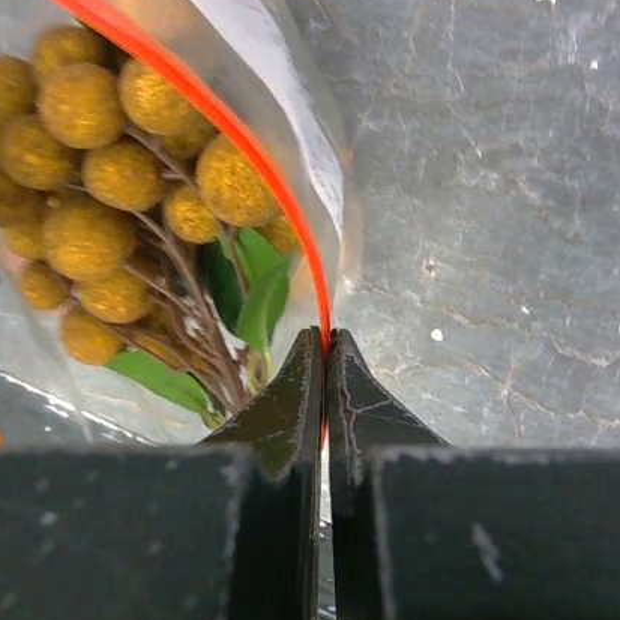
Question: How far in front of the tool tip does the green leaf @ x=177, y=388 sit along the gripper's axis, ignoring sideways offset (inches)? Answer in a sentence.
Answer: Counting only the direction the gripper points, the green leaf @ x=177, y=388 is ahead of the jaw tips by 0.7in.

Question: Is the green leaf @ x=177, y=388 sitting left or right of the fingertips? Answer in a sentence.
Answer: Relative to my fingers, the green leaf @ x=177, y=388 is on my left.

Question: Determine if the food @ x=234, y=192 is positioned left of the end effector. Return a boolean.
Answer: True

